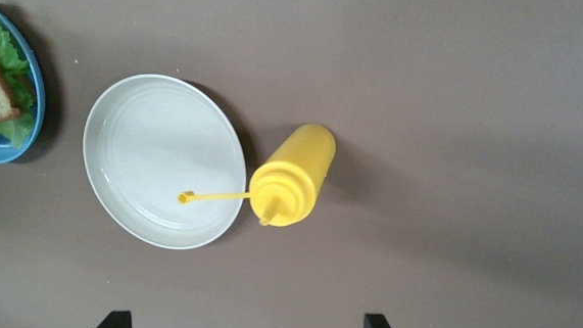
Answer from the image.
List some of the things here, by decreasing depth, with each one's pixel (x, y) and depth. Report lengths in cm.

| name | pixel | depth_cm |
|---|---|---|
| white plate | [149, 139] | 44.4 |
| yellow squeeze bottle | [286, 187] | 27.0 |

